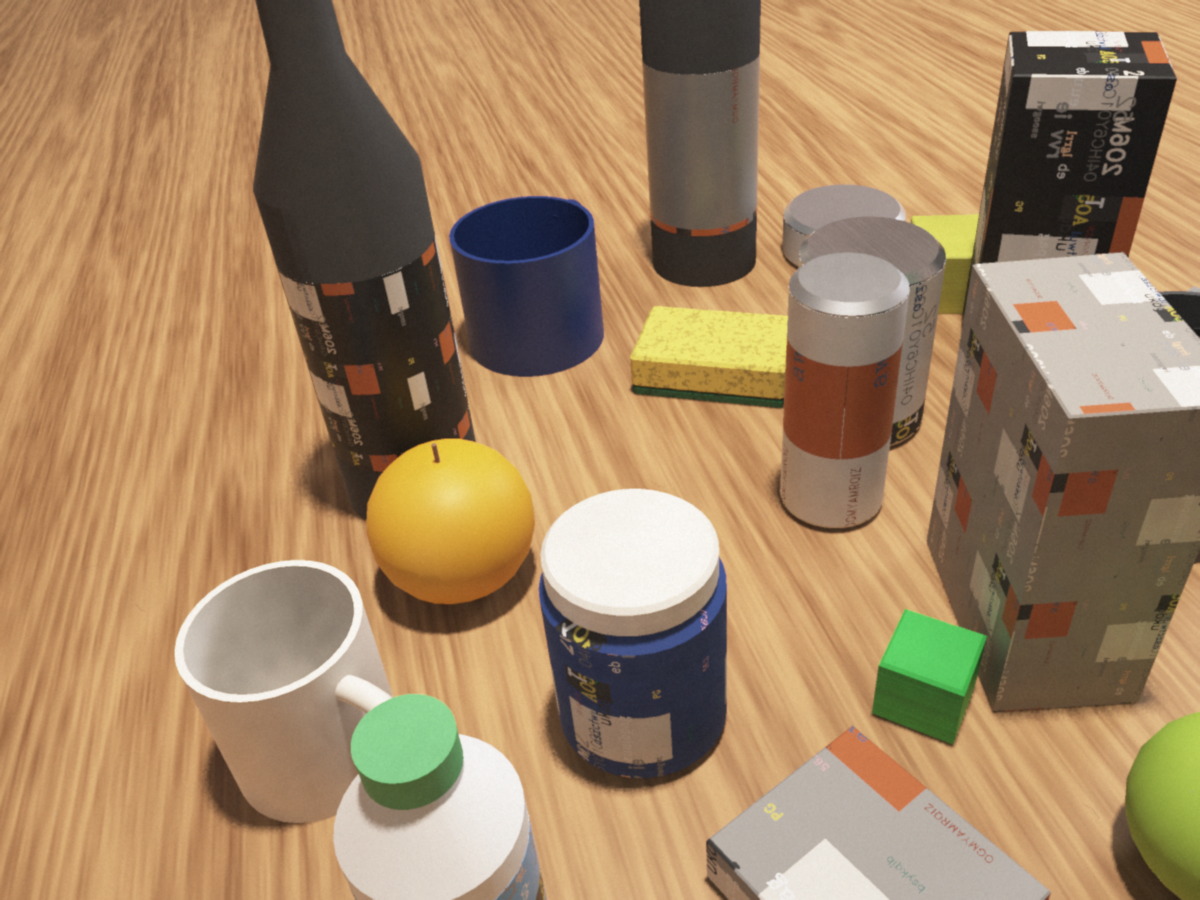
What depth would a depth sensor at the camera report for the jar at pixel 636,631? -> 0.36m
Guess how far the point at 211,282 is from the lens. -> 0.79m
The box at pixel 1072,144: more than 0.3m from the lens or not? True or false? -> true
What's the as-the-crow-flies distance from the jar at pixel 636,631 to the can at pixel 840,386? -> 0.17m
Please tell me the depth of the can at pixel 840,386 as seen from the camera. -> 0.47m
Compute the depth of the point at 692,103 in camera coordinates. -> 0.64m
